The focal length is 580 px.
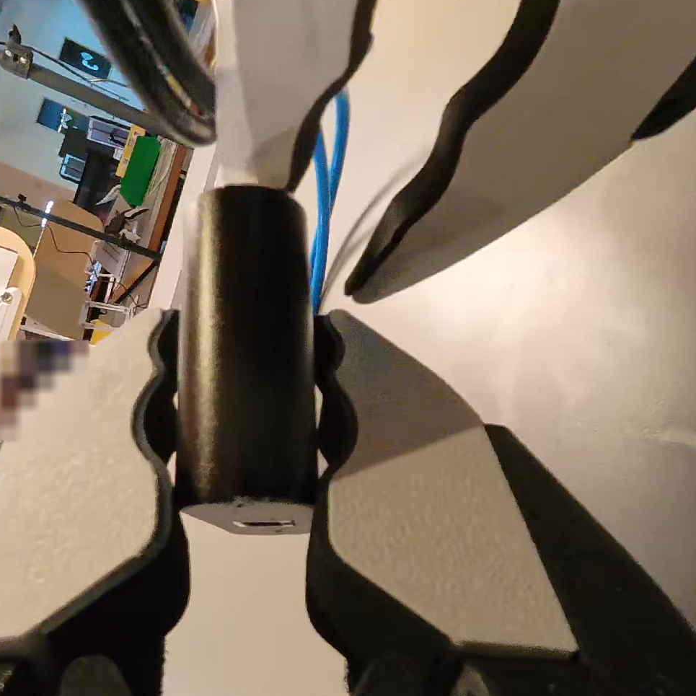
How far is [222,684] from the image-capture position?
24.8 centimetres

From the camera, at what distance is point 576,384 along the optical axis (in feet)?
0.501

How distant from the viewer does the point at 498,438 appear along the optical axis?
96 mm

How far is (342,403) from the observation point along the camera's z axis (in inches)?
3.90

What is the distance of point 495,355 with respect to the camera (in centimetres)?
17.9

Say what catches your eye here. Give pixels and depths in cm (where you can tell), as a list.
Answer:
- white table (604,384): 14.7 cm
- blue ethernet cord (324,211)
- black box-shaped switch (247,339): 8.5 cm

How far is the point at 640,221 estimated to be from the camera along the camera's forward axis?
15.4 cm

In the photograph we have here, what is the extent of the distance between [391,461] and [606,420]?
75mm

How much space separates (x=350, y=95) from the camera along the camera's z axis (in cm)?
34.4

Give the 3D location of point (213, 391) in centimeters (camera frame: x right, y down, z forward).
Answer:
(-2.0, 0.6, 8.2)

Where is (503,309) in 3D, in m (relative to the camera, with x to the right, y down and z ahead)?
(0.043, -0.011, 0.183)

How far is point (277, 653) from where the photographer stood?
22.1 cm
